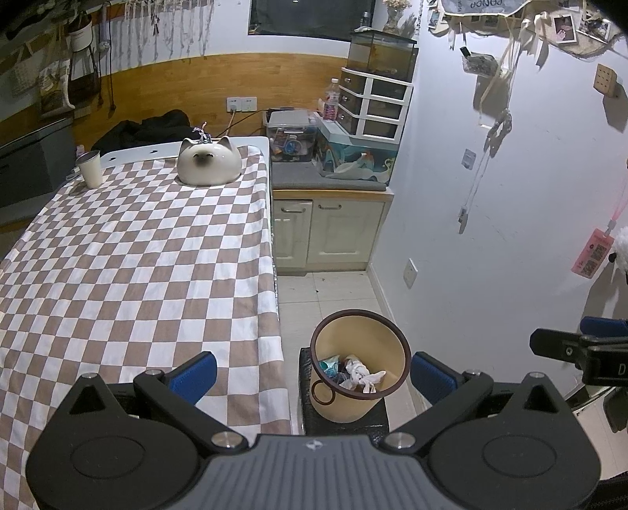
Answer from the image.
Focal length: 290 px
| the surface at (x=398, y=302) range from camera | 1.283 m |
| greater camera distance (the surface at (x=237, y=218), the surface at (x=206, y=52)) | The surface at (x=206, y=52) |
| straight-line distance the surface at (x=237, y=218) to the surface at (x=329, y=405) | 0.507 m |
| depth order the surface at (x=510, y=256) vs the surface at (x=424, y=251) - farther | The surface at (x=424, y=251) |
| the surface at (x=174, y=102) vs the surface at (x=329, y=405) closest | The surface at (x=329, y=405) |
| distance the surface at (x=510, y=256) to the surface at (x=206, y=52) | 1.672 m |
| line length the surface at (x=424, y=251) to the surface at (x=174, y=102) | 1.528 m |
